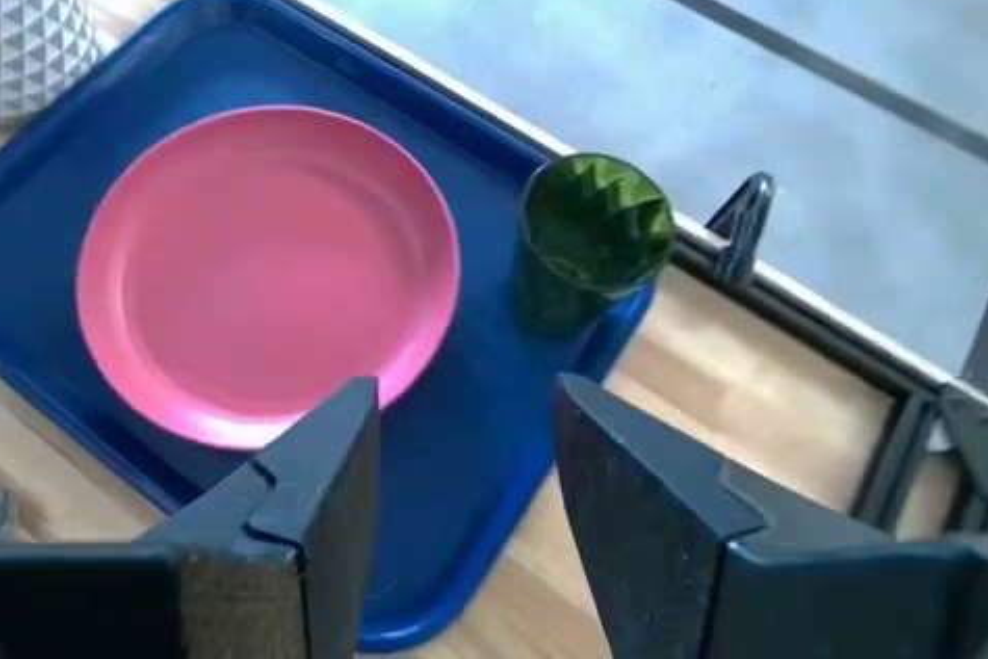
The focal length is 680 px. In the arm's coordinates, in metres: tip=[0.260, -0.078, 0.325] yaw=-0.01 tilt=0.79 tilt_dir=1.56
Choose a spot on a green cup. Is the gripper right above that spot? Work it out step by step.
Green cup: pixel (598, 219)
Where the gripper would land: (427, 546)
Error right in the image ≈ 0.109 m
Error up in the image ≈ 0.194 m
Image right, in the arm's axes = (cos(yaw), sin(yaw)) = (cos(-0.01), sin(-0.01)) = (1.000, -0.010)
Image up, in the arm's axes = (-sin(yaw), cos(yaw)) = (0.010, 1.000)
Move = error right × image right + error up × image up = 0.109 × (1.000, -0.010) + 0.194 × (0.010, 1.000) = (0.111, 0.193) m
Goal = tip + move = (0.260, -0.078) + (0.111, 0.193) = (0.371, 0.115) m
Length of the move = √(0.111² + 0.193²) = 0.223 m
Lined up (within 0.02 m)? 0.223 ≥ 0.02, so no
